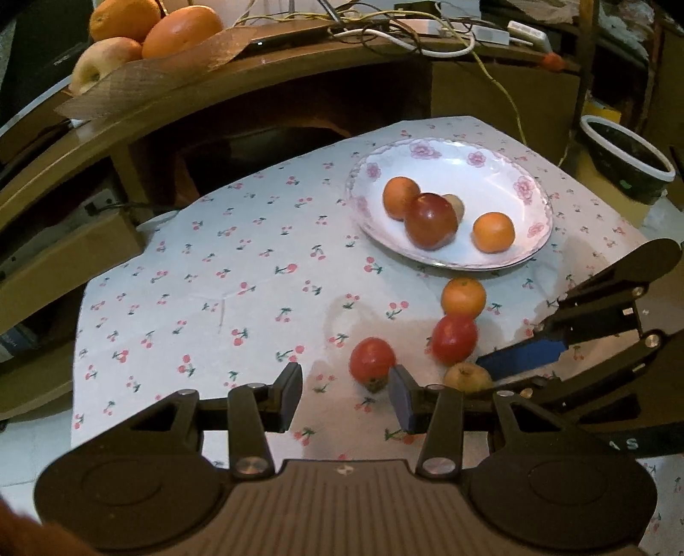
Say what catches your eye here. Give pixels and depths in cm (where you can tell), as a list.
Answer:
- small yellow-green fruit (468, 377): 16.2 cm
- dark red apple (431, 220): 21.8 cm
- dark bowl (629, 162)
- white flowered plate (505, 170): 27.3 cm
- tray (128, 86): 18.4 cm

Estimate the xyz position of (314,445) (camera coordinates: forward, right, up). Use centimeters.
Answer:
(16.8, -1.7, -8.6)

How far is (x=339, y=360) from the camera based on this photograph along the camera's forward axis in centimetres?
20.1

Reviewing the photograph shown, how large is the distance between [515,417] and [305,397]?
13.4cm

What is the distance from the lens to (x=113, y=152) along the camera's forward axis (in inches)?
9.49

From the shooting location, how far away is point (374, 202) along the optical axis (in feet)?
0.884

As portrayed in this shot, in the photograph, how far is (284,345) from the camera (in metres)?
0.210

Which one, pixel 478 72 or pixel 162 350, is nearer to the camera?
pixel 162 350

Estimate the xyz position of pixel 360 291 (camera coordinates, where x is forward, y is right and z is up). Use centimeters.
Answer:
(23.3, 1.2, 0.3)

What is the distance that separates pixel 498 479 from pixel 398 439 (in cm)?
12.7

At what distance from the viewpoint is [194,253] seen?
27.5 cm

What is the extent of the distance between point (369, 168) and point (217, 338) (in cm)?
20.2

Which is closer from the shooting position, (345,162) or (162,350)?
(162,350)

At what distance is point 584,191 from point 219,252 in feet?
1.352

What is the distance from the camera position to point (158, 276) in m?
0.262

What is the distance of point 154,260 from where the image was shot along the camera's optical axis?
277 mm

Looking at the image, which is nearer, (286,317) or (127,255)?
(286,317)

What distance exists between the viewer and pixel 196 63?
0.215 meters
